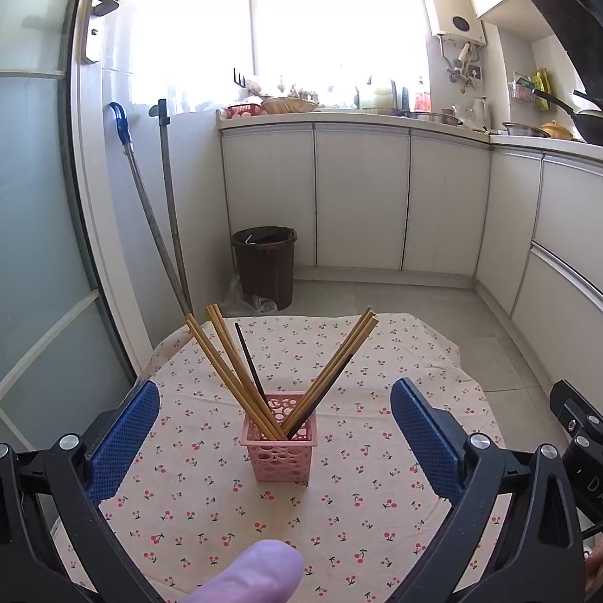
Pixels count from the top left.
**Question:** If the fingers spread to 0.44 metres, is the dark bin @ [265, 250] too wide for them?
a. Yes b. No
**Answer:** b.

**Question:** To put the cherry-print cloth @ [189, 503] at the dark bin @ [265, 250], which way in the frame must it move? Choose up or down.
a. down b. up
**Answer:** b.

**Question:** The spot occupied by the dark bin @ [265, 250] is where the pink perforated holder @ [275, 461] needs to end up; what move in the camera's left/right, up/down and forward/back directions gets it there?
a. right 0.04 metres, up 0.36 metres, forward 0.73 metres b. left 0.04 metres, down 0.36 metres, forward 0.73 metres c. left 0.04 metres, up 0.36 metres, forward 0.73 metres d. right 0.04 metres, down 0.36 metres, forward 0.73 metres
**Answer:** c.

**Question:** From where the camera sits, is the dark bin @ [265, 250] farther or closer than the cherry-print cloth @ [189, 503]?
a. farther b. closer
**Answer:** a.

